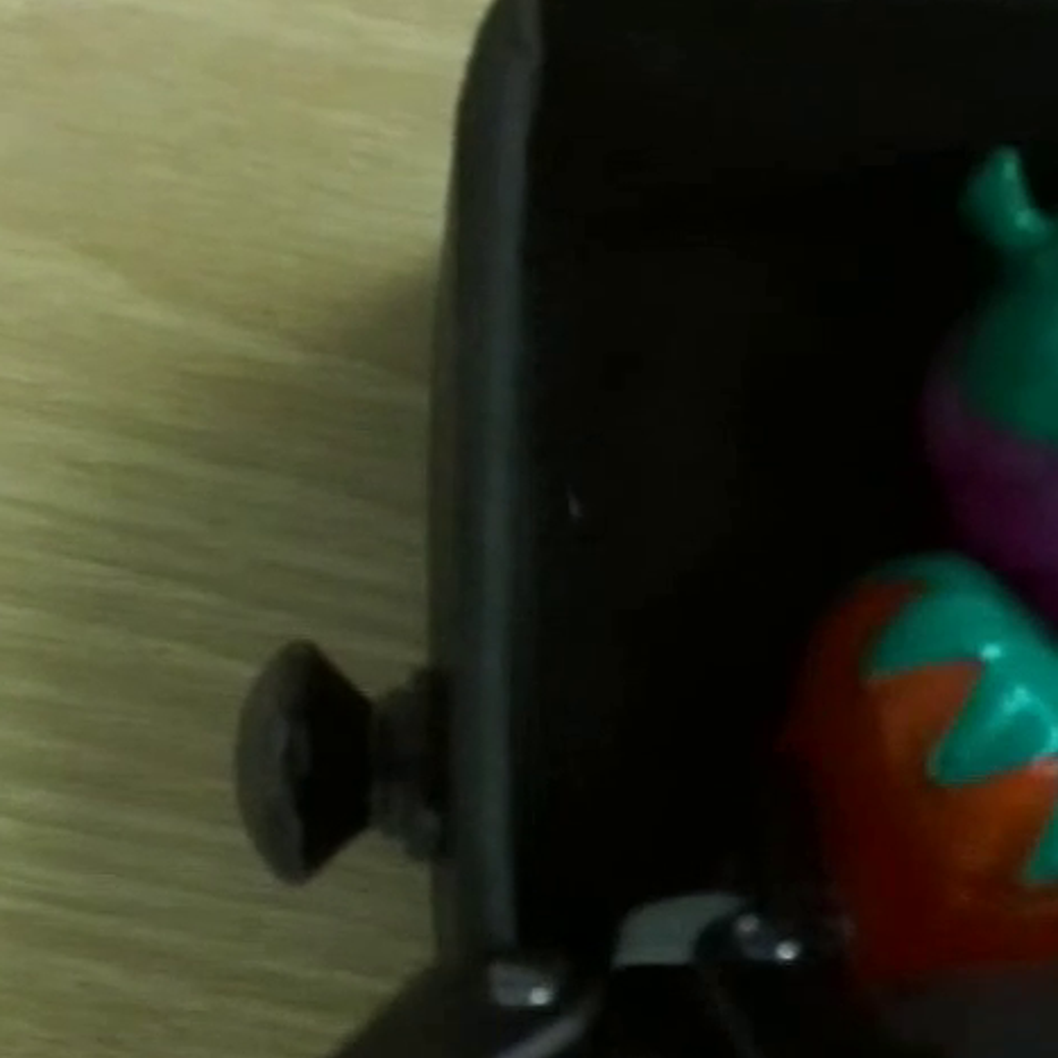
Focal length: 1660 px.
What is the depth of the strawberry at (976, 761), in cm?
16.9
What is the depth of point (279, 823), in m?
0.16
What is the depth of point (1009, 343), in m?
0.17
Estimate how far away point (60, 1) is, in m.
0.20
